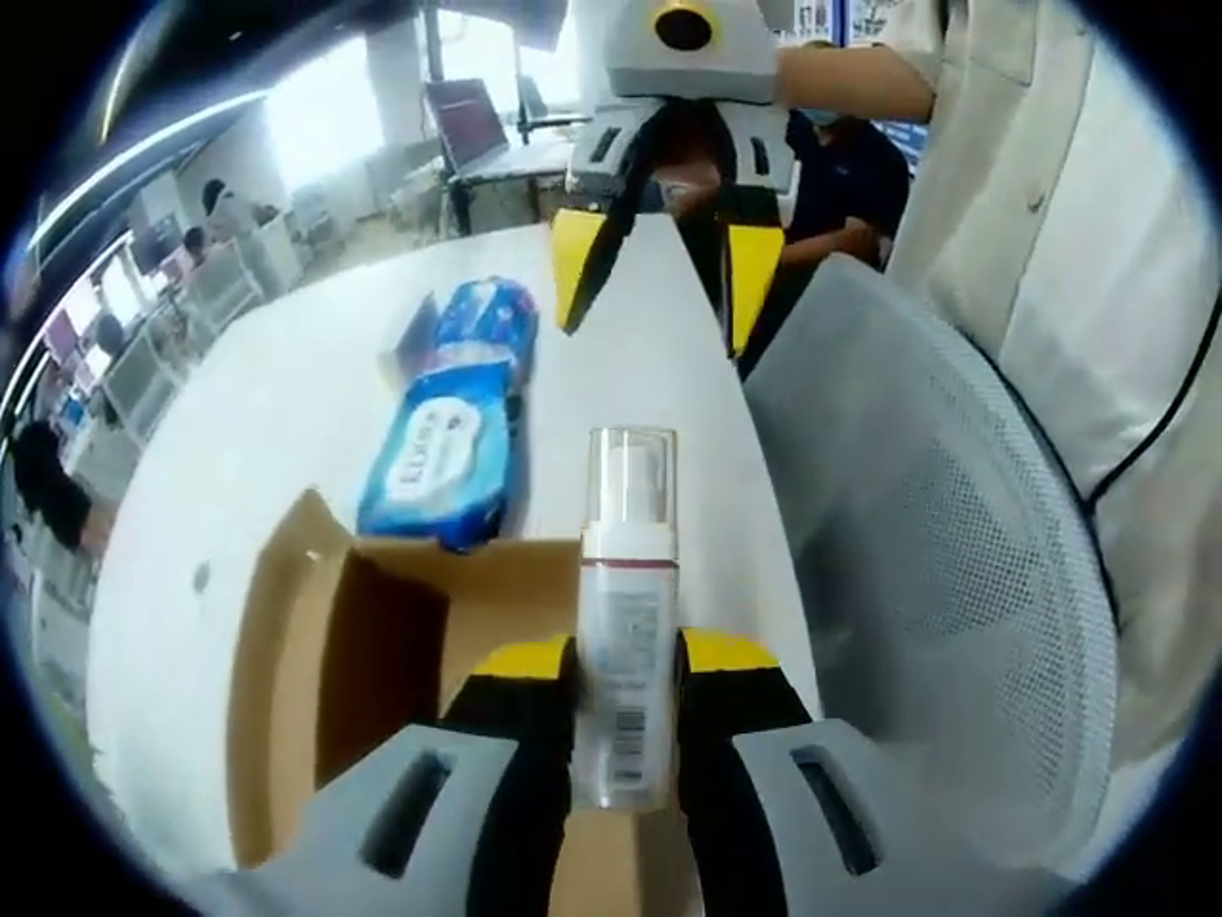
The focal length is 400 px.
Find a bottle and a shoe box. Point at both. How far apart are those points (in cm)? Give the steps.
Bottle: pixel (627, 612), depth ~ 10.2 cm
Shoe box: pixel (365, 669), depth ~ 16.9 cm
Gap across the image ~ 16.7 cm
Depth gap = 16.9 - 10.2 = 6.7 cm
Total distance = sqrt(gap across the image**2 + depth gap**2) = sqrt(16.7**2 + 6.7**2) = 18.0 cm
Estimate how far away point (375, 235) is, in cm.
312.9
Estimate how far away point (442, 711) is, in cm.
20.1
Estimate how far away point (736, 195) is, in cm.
12.1
